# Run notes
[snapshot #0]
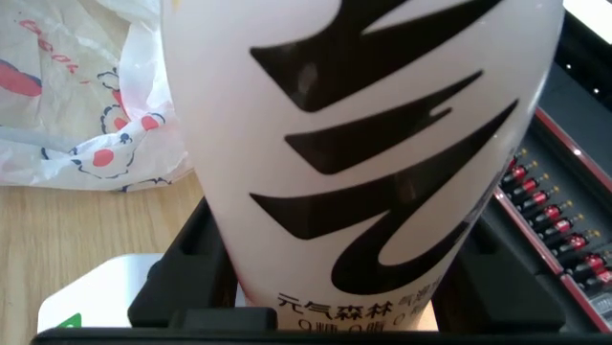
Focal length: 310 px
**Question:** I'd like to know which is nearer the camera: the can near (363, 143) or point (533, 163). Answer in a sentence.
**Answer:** It looks like the can near (363, 143) is nearer.

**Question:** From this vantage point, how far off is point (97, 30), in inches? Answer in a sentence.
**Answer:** That's 10.3 inches.

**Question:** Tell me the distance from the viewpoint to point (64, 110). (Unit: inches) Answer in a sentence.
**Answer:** Point (64, 110) sits about 7.6 inches away.

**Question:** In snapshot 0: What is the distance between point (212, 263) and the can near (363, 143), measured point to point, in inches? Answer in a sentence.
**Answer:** The distance is about 2.1 inches.

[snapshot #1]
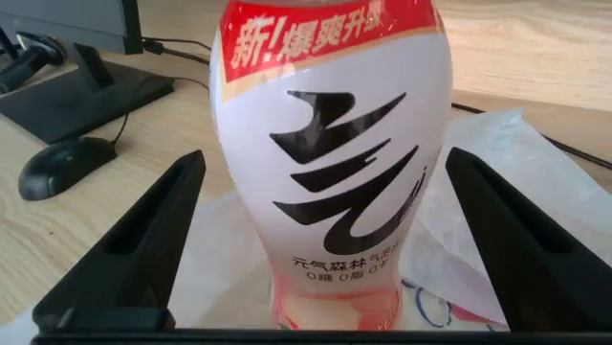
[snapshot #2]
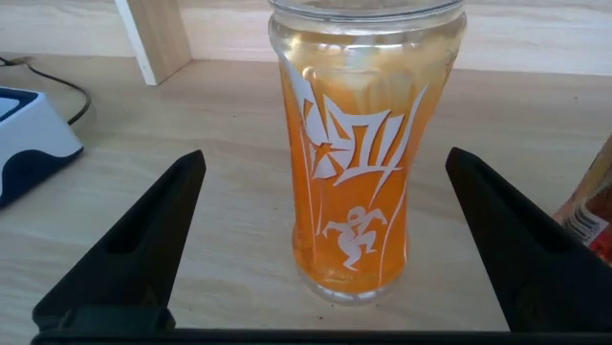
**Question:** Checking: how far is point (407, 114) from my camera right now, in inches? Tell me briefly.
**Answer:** 4.3 inches from the camera.

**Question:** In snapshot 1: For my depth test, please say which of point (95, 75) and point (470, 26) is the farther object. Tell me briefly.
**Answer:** Looks like point (95, 75).

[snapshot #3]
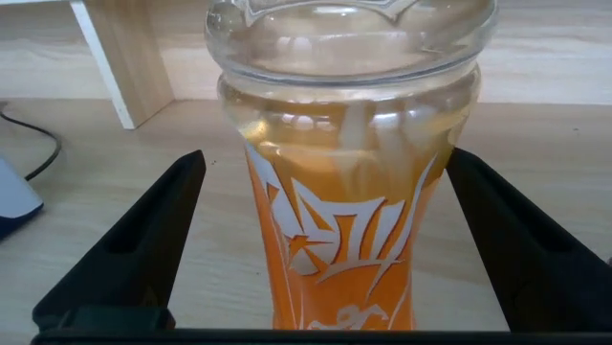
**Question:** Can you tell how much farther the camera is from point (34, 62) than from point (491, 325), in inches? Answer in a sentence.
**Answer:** It's 12.4 inches deeper.

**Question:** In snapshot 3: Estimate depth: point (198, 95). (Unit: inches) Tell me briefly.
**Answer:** Maybe 17.5 inches.

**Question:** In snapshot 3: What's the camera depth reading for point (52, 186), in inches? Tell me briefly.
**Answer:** 12.6 inches.

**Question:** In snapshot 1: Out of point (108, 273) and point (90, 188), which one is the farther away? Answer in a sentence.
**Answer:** My answer is point (90, 188).

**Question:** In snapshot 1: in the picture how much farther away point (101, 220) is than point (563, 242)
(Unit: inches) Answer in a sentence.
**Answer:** I'd say 6.6 inches.

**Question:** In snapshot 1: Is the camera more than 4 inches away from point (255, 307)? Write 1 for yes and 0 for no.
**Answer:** 1

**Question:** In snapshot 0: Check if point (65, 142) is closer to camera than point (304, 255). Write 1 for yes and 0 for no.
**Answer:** 0

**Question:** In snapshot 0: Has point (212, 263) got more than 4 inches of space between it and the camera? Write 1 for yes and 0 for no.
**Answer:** 0

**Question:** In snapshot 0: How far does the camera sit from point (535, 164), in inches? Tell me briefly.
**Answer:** Maybe 60.9 inches.

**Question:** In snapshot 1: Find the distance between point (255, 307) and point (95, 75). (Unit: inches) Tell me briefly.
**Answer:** Best guess: 15.8 inches.

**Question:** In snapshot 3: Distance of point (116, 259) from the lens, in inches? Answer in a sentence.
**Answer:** It's 2.9 inches away.

